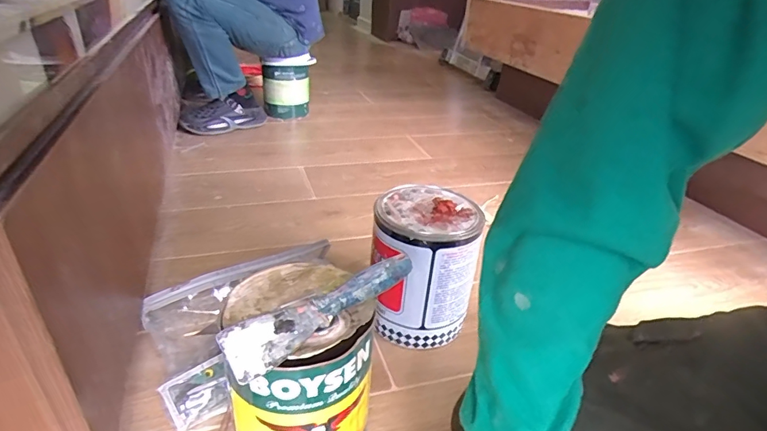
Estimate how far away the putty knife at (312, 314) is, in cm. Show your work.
Opposite edges: (226, 361), (409, 258)
Real size parallel to the image plane ≈ 20.6 cm
Size in the image = √((409 − 226)² + (361 − 258)²) = 210 px
Focal length ≈ 450 px
Distance = focal length × real size ÷ size in the image = 450 × 20.6 ÷ 210 = 44.1 cm
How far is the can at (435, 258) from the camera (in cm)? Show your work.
Opposite edges: (428, 184), (428, 349)
Real size parallel to the image plane ≈ 25.9 cm
Size in the image = 349 − 184 = 165 px
Distance = focal length × real size ÷ size in the image = 450 × 25.9 ÷ 165 = 70.6 cm
